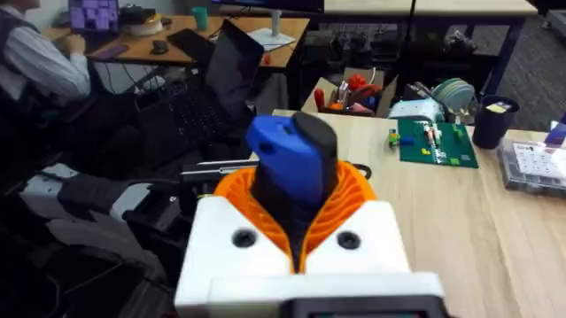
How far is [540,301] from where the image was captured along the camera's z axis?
1.580 feet

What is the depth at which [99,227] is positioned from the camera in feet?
1.498

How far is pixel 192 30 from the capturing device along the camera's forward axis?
181.4 centimetres

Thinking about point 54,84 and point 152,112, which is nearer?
point 152,112

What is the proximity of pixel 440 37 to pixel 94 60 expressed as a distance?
2298 millimetres

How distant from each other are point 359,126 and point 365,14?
1449 mm

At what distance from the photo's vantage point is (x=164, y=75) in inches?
114.16

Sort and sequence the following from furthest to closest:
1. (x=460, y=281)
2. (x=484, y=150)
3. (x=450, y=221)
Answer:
(x=484, y=150)
(x=450, y=221)
(x=460, y=281)

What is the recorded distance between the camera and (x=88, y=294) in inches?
58.49

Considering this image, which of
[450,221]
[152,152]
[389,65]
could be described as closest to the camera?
[450,221]

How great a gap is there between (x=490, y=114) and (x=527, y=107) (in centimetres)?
214.7

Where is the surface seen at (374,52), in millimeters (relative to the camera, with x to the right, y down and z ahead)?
(768, -896, 2703)

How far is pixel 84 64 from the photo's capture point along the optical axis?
154.2cm

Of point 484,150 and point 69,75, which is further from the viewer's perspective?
point 69,75

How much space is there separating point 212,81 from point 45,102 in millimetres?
887

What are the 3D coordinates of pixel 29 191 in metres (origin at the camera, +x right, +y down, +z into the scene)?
(-0.348, 0.045, 0.448)

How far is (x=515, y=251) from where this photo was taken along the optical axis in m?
0.548

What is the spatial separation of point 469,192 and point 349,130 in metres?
0.312

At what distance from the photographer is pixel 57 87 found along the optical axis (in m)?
1.354

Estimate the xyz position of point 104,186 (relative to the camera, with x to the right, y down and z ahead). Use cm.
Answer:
(-24.2, 3.7, 44.1)

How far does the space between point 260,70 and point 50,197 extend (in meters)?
1.132

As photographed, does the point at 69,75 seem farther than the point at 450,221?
Yes

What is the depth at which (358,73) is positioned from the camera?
1.248 m
